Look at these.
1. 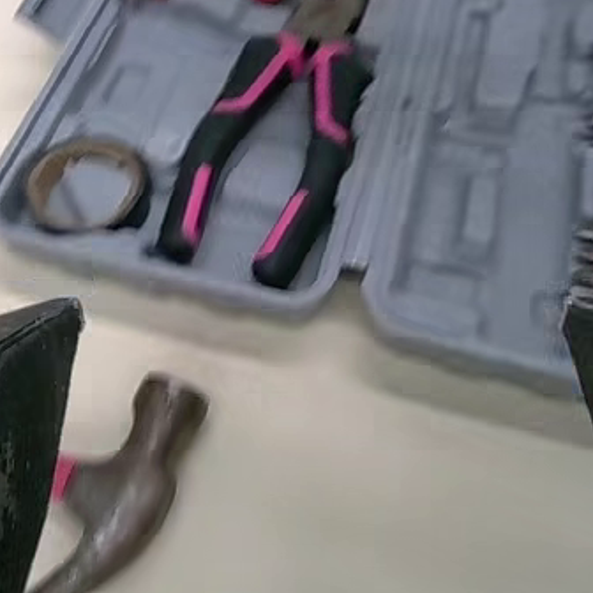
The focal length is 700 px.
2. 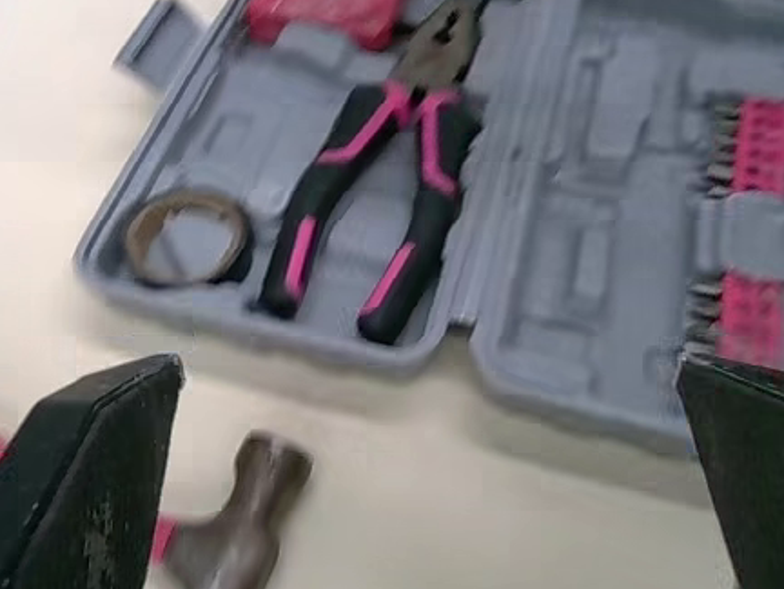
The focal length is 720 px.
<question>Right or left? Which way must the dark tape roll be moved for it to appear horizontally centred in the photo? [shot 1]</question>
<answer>right</answer>
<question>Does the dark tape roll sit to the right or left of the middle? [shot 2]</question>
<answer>left</answer>
